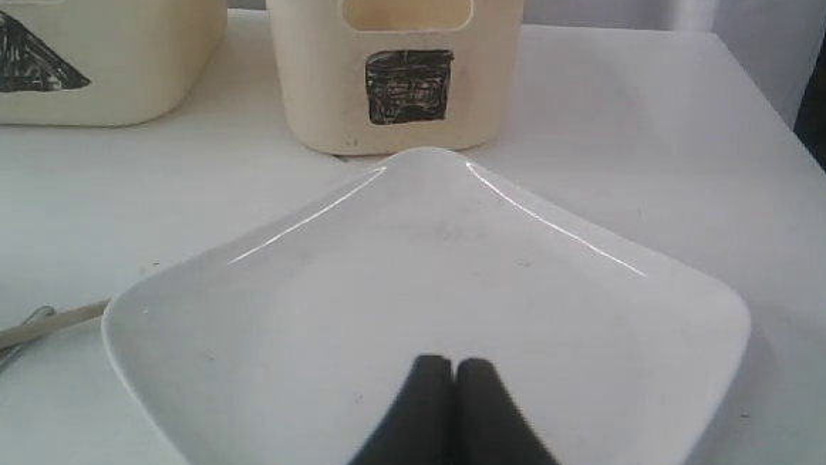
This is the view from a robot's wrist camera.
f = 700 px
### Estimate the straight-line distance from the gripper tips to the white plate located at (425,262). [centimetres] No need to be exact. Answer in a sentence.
The distance from the fingertips to the white plate located at (425,262) is 29 cm.

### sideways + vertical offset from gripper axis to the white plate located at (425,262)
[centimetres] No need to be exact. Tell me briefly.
You'd move 1 cm to the left and 10 cm down.

